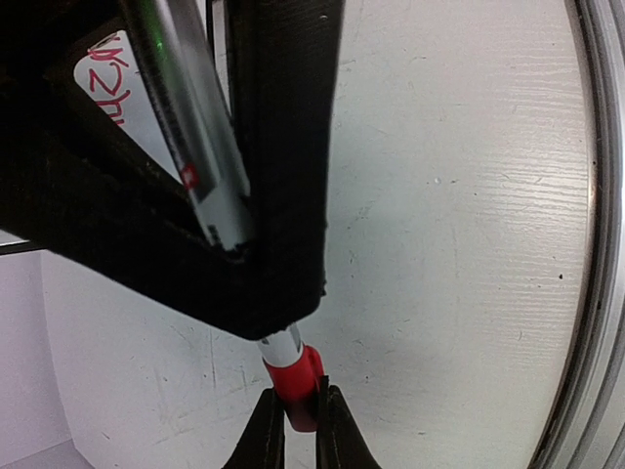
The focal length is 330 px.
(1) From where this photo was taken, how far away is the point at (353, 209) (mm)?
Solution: approximately 208 mm
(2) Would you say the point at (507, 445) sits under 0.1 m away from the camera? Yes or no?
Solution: no
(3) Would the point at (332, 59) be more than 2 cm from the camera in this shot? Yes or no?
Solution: yes
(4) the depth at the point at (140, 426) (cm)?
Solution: approximately 34.1 cm
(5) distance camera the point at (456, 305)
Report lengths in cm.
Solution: approximately 18.0 cm
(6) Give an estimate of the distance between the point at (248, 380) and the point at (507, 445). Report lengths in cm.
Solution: approximately 20.5 cm
